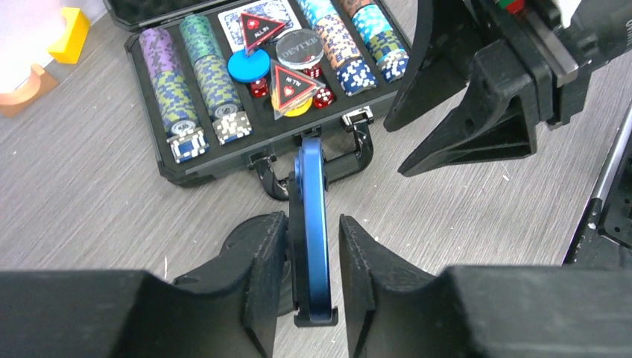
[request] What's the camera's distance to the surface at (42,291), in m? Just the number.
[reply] 0.033
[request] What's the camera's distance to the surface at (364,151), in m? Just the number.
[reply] 0.382
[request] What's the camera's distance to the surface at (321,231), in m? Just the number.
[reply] 0.123
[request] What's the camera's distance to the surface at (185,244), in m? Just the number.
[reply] 0.373
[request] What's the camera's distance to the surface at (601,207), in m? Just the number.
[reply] 0.388
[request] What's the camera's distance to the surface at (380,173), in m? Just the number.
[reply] 0.402
